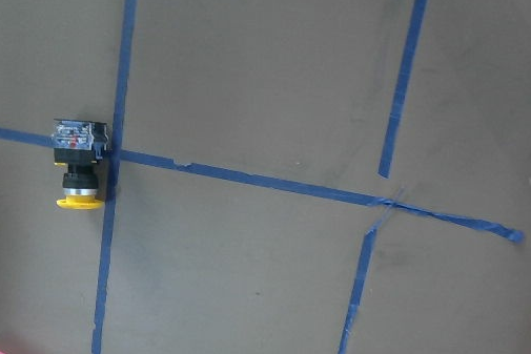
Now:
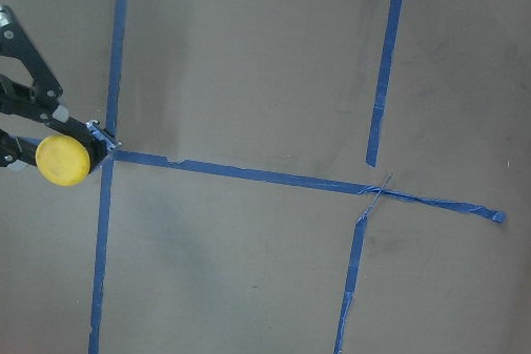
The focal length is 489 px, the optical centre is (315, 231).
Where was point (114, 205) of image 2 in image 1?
[119, 205]
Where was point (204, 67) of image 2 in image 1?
[214, 67]
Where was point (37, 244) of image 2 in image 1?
[43, 240]
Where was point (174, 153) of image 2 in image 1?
[180, 156]
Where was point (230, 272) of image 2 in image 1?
[234, 278]
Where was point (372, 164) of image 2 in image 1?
[385, 175]
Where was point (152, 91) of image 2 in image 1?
[160, 91]
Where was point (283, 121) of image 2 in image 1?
[293, 126]
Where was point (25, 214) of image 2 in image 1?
[32, 210]
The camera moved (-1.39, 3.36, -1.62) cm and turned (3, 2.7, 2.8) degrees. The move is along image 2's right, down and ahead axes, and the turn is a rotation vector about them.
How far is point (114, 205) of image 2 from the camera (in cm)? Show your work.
Match in image 1: (119, 205)
Lens distortion: small
Corrected for the turn = (119, 205) rotated by (-3, -2.7, -2.8) degrees = (91, 241)
Disparity in y = 241 - 205 = 36 px
Pixels from centre = 241 - 231 = 10 px
Depth = (focal length * move down - pixels from centre * move ahead) / disparity = (489 * 3.36 - 10 * (-1.62)) / 36 = (1643.04 - (-16.2)) / 36 = 1659.24 / 36 = 46.1 cm
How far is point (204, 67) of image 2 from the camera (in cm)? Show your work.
Match in image 1: (214, 67)
Lens distortion: small
Corrected for the turn = (214, 67) rotated by (-3, -2.7, -2.8) degrees = (184, 99)
Disparity in y = 99 - 67 = 32 px
Pixels from centre = 99 - 231 = -132 px
Depth = (focal length * move down - pixels from centre * move ahead) / disparity = (489 * 3.36 - (-132) * (-1.62)) / 32 = (1643.04 - 213.84) / 32 = 1429.2 / 32 = 44.7 cm
